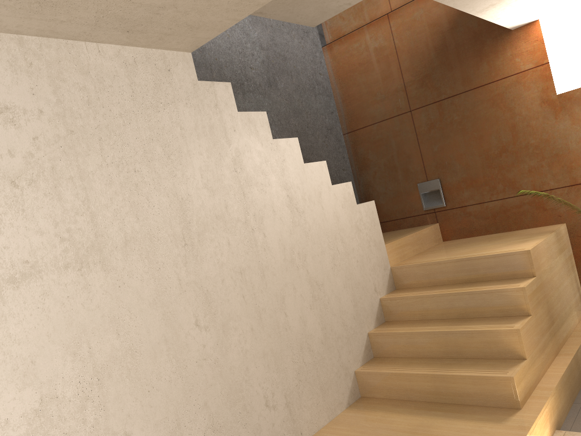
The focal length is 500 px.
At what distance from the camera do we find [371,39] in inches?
190

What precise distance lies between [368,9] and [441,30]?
0.86 m

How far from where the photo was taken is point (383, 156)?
4.96 metres

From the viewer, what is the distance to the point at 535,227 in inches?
164

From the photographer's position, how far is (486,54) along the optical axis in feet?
13.7

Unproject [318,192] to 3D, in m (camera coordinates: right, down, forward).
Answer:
(0.19, -0.18, 3.45)

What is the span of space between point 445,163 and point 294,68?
5.47 feet

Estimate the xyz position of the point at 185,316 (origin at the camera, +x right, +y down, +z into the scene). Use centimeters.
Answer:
(-52, 49, 249)

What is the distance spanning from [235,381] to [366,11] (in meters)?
3.82

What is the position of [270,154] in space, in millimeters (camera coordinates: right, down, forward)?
(-123, -400, 3156)

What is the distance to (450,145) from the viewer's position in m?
4.51

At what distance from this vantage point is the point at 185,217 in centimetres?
259

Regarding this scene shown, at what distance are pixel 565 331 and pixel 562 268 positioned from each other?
1.57 ft

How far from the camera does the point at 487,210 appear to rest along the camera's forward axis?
14.4ft

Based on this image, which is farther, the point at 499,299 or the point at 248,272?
the point at 499,299

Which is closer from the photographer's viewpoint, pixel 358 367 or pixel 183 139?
pixel 183 139

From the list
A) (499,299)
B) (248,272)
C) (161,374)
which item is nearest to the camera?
(161,374)

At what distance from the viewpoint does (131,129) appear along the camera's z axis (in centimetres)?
245

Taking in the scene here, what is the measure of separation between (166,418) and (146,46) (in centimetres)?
182

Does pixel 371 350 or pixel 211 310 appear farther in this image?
pixel 371 350

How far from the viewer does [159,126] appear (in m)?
2.57

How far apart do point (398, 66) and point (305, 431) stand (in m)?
3.32

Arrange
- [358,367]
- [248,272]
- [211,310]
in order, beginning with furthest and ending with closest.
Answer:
[358,367], [248,272], [211,310]
